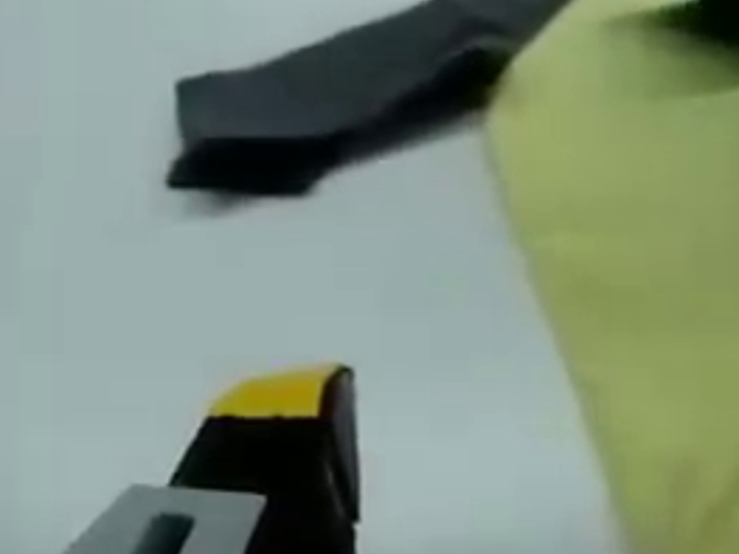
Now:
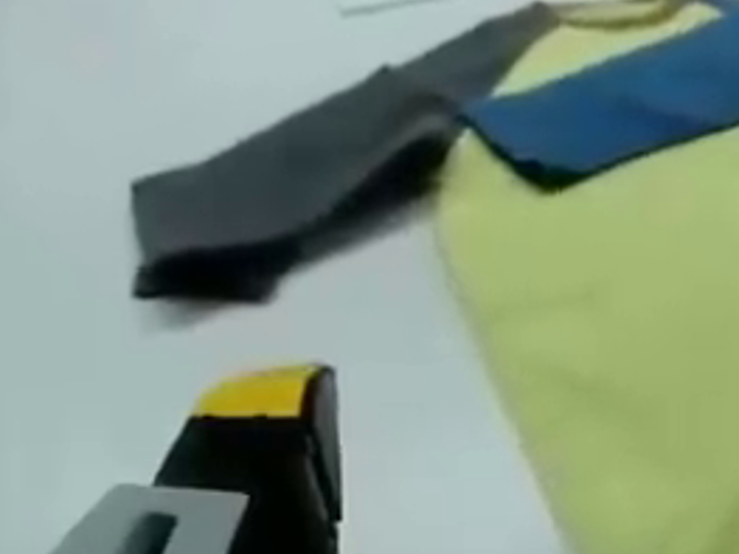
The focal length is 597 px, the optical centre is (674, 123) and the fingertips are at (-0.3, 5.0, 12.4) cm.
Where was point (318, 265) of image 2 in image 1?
[363, 164]
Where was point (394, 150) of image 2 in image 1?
[446, 65]
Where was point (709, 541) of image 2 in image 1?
[736, 466]
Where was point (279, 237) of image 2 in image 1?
[325, 134]
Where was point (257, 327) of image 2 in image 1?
[295, 220]
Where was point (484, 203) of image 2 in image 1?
[534, 121]
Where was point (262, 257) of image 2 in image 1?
[306, 154]
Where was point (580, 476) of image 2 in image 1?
[615, 385]
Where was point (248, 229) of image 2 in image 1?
[294, 125]
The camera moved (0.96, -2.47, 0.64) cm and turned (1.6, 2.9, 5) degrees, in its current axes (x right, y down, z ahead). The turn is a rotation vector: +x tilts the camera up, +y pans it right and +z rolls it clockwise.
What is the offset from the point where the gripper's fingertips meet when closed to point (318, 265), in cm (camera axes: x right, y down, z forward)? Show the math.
Match in image 1: (363, 164)
Lens distortion: too large to triangulate
Depth ~ 23.3 cm
Right of the camera ~ -16.3 cm
Down from the camera ~ 6.5 cm
Offset = (right, down, depth) - fingertips = (-16.3, 6.5, 23.3) - (-0.3, 5.0, 12.4) = (-16.0, 1.5, 10.9) cm
Is that point where the fingertips would close? no
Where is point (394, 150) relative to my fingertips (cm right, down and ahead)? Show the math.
Match in image 1: (446, 65)
Lens distortion: too large to triangulate
Depth ~ 27.7 cm
Right of the camera ~ -14.1 cm
Down from the camera ~ 1.3 cm
Offset = (right, down, depth) - fingertips = (-14.1, 1.3, 27.7) - (-0.3, 5.0, 12.4) = (-13.8, -3.7, 15.3) cm
Is that point where the fingertips would close? no
